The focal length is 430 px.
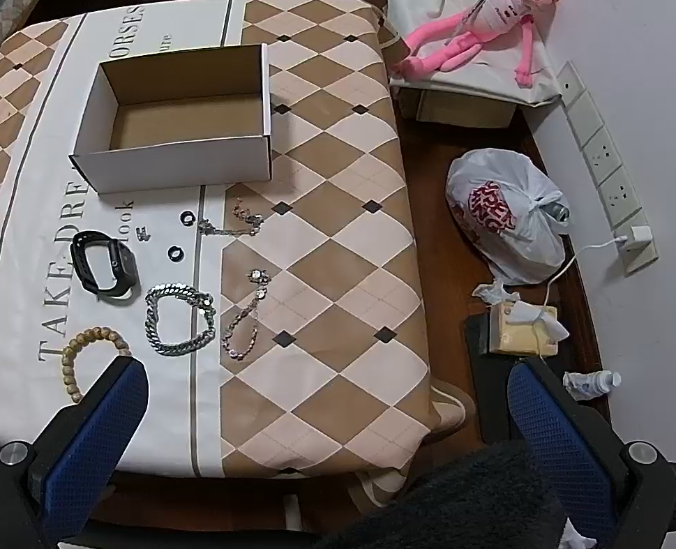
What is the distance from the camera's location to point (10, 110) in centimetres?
40.2

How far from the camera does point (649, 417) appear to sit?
1.987 ft

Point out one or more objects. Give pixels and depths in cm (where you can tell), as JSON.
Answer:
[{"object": "empty white cardboard box", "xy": [182, 126], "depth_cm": 41.2}, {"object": "power strip", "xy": [611, 168], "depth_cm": 67.3}, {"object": "fine chain", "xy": [234, 224]}, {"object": "wooden bead bracelet", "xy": [88, 356]}, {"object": "silver chain bracelet", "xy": [180, 319]}, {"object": "white plastic bag", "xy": [506, 217], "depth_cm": 72.5}]

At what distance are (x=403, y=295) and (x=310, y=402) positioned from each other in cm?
12.2

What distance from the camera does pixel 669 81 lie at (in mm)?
483

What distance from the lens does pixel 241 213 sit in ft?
1.27

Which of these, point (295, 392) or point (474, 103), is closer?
point (295, 392)

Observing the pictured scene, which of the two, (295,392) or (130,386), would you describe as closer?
(130,386)

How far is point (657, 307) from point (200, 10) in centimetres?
86.0

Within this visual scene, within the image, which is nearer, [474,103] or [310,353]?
[310,353]

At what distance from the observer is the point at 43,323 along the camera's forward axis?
33.0 centimetres

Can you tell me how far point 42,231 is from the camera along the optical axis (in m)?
0.36

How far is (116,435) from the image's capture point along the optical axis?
0.291ft

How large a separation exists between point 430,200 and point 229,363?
69.4cm

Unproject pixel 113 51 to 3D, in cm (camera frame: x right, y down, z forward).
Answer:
(-29.1, -28.3, 44.5)

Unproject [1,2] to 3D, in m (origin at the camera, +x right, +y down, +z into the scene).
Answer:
(-0.602, -0.468, 0.469)

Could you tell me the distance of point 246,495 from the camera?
67.9 cm

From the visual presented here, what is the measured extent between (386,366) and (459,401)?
128 millimetres
